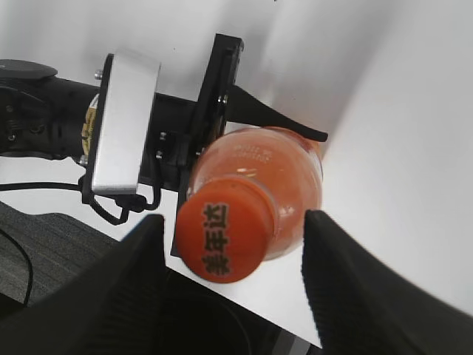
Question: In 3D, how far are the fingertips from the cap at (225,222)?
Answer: approx. 2.0cm

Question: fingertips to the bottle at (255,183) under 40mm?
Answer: yes

